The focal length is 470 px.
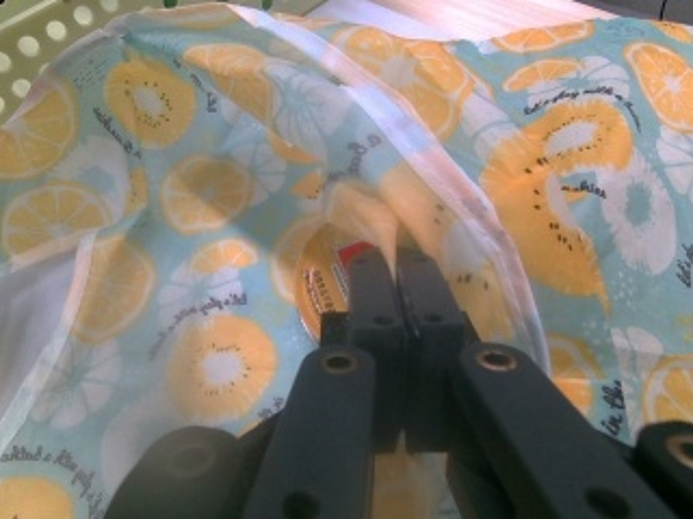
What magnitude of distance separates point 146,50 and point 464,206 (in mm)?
143

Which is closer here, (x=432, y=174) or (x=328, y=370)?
(x=328, y=370)

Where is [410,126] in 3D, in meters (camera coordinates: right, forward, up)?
(0.017, 0.125, 0.035)

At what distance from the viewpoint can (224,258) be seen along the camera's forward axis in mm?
225

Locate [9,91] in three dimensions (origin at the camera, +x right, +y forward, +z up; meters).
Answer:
(-0.167, 0.231, 0.083)

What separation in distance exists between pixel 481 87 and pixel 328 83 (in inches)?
4.18

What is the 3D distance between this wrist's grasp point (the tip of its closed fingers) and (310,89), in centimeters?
6.3

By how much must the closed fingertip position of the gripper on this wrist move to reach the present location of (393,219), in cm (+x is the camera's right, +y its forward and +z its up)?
(0.4, 1.4, 1.7)

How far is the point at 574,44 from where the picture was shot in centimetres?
21.5

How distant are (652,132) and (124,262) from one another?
24.4 cm

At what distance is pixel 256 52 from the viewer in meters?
0.16

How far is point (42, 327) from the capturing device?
216 millimetres

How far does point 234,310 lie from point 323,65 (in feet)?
0.38

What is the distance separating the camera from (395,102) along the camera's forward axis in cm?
13.2

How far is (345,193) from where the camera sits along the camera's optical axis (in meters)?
0.14

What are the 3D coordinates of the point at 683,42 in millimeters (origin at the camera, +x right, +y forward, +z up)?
(154, 213, 99)

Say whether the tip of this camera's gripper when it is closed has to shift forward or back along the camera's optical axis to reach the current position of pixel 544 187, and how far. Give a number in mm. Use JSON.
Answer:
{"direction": "forward", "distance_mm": 68}

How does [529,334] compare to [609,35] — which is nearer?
[529,334]

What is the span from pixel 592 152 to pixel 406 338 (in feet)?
0.48

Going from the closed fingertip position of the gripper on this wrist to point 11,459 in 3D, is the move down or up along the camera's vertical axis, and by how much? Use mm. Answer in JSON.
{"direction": "down", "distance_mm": 74}

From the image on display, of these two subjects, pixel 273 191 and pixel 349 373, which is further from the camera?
pixel 273 191

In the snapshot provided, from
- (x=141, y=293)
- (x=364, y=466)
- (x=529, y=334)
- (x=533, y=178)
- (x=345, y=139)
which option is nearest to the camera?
(x=364, y=466)

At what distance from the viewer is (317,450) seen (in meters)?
0.05

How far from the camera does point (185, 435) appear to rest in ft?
0.20

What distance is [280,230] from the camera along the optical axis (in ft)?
0.75

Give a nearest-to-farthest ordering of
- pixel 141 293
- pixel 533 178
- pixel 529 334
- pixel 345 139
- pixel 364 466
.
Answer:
pixel 364 466
pixel 529 334
pixel 345 139
pixel 533 178
pixel 141 293
